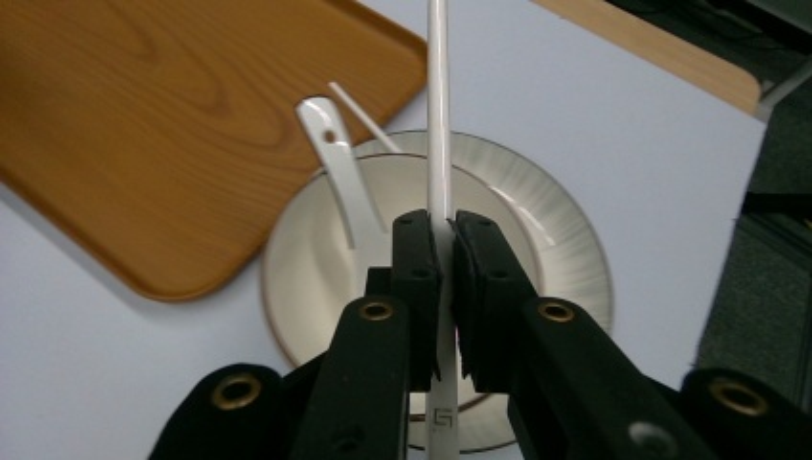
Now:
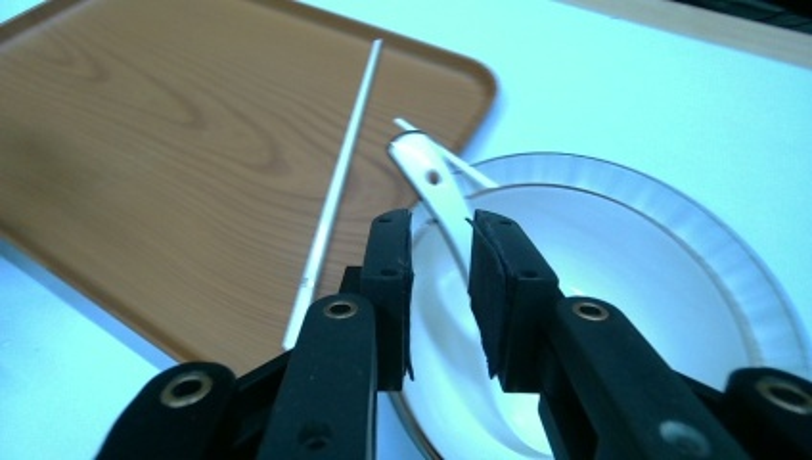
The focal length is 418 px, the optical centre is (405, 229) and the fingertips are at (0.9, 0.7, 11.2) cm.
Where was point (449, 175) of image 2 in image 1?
[345, 136]
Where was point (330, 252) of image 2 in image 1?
[261, 194]
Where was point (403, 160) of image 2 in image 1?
[307, 117]
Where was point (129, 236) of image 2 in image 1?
[76, 156]
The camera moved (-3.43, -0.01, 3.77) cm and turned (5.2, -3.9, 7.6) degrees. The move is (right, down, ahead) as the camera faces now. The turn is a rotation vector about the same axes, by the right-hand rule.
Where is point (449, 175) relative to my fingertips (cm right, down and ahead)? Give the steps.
Same point in image 1: (345, 136)
Lens distortion: small
Without the rotation = (345, 136) rotated by (-5.2, 3.9, -7.6) degrees = (365, 182)
Disparity in x = 365 - 449 = -84 px
Pixels from centre = 365 - 405 = -40 px
Depth = (focal length * move right - pixels from centre * move ahead) / disparity = (418 * (-3.43) - (-40) * 3.77) / (-84) = (-1433.74 - (-150.8)) / (-84) = -1282.94 / (-84) = 15.3 cm
Right of the camera = (x - centre x) * depth / focal length = (449 - 405) * 15.3 / 418 = 1.6 cm
Down from the camera = (y - centre y) * depth / focal length = (175 - 229) * 15.3 / 418 = -2.0 cm
From the fingertips = (right, down, depth) - fingertips = (1.6, -2.0, 15.3) - (0.9, 0.7, 11.2) = (0.7, -2.7, 4.1) cm
Would closing now pinch that exact spot? no
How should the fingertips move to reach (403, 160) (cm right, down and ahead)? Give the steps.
Same point in image 1: (307, 117)
Lens distortion: small
Without the rotation = (307, 117) rotated by (-5.2, 3.9, -7.6) degrees = (327, 170)
Disparity in x = 327 - 403 = -76 px
Pixels from centre = 327 - 405 = -78 px
Depth = (focal length * move right - pixels from centre * move ahead) / disparity = (418 * (-3.43) - (-78) * 3.77) / (-76) = (-1433.74 - (-294.06)) / (-76) = -1139.68 / (-76) = 15.0 cm
Right of the camera = (x - centre x) * depth / focal length = (403 - 405) * 15.0 / 418 = -0.1 cm
Down from the camera = (y - centre y) * depth / focal length = (160 - 229) * 15.0 / 418 = -2.5 cm
From the fingertips = (right, down, depth) - fingertips = (-0.1, -2.5, 15.0) - (0.9, 0.7, 11.2) = (-1.0, -3.2, 3.8) cm
Would closing now pinch that exact spot? no
